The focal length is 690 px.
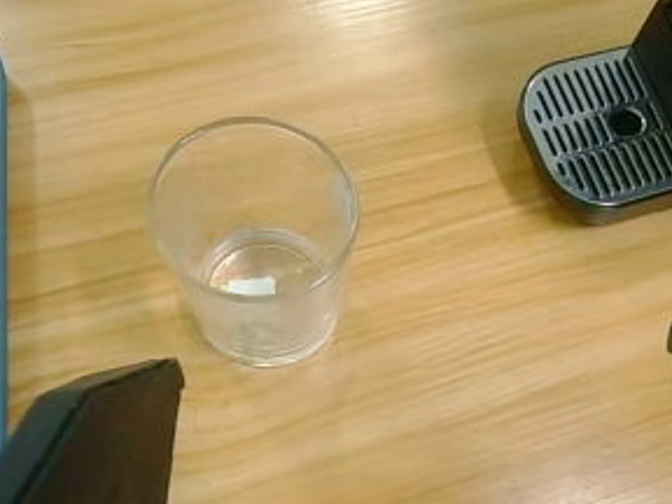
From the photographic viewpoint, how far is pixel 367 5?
16.18 inches

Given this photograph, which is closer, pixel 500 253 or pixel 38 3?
pixel 500 253

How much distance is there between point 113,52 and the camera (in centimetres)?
38.3

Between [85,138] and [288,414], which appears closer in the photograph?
[288,414]

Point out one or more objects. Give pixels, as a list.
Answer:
- glass (255, 239)

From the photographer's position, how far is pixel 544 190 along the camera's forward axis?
36.7cm

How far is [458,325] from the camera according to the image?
328 millimetres

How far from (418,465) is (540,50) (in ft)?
0.804

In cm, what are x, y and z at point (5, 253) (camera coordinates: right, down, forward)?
(-14.0, 0.3, 32.1)

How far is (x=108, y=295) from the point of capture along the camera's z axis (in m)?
0.322

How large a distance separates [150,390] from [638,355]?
27.7 cm

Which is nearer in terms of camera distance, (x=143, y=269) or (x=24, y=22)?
(x=143, y=269)

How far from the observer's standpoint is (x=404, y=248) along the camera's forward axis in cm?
34.5

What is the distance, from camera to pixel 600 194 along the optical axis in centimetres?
33.9

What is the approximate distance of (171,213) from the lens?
0.908ft

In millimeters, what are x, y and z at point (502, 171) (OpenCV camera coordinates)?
(86, -41, 370)

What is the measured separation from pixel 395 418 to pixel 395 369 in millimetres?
23

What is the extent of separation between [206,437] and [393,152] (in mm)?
171
